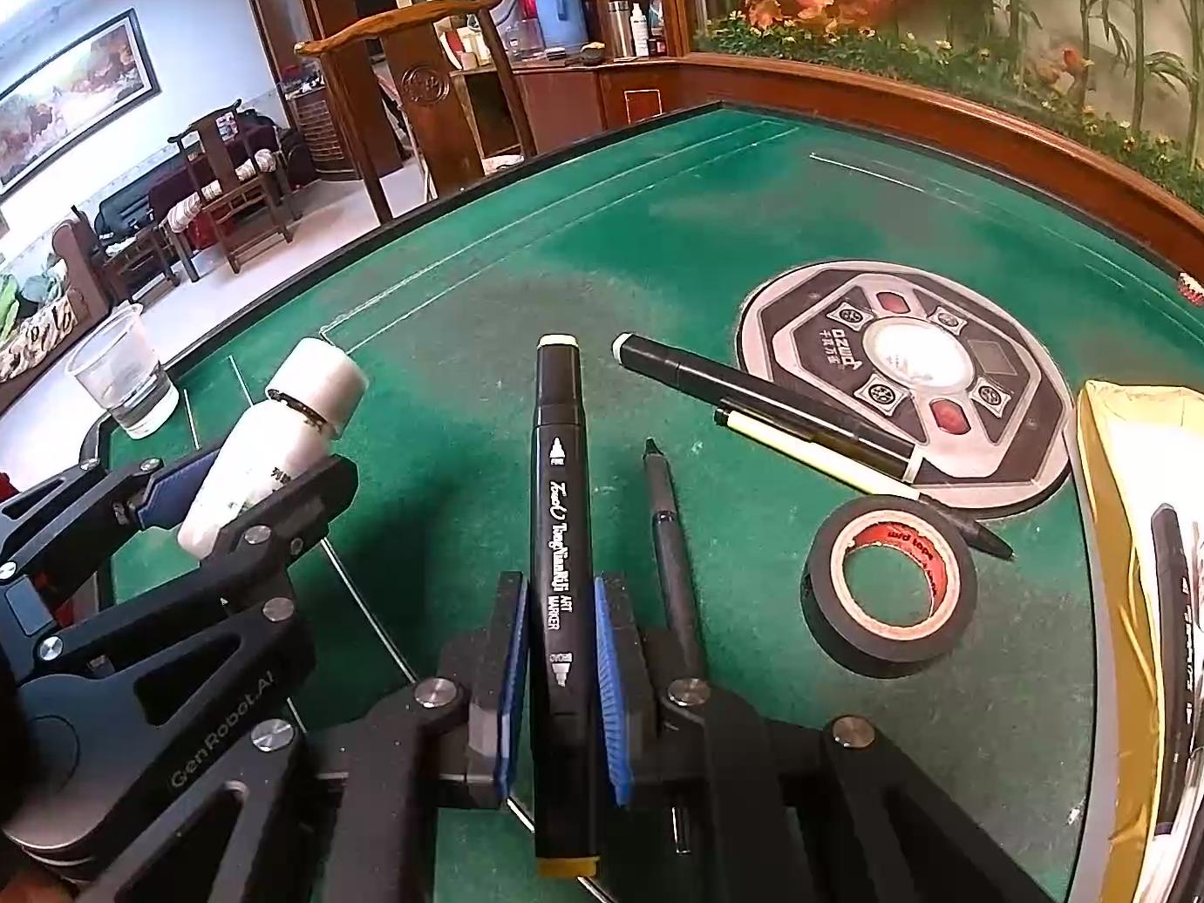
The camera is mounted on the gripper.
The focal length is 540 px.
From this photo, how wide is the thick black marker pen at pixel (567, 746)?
About 14 millimeters.
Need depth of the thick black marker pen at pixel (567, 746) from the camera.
About 93 millimeters.
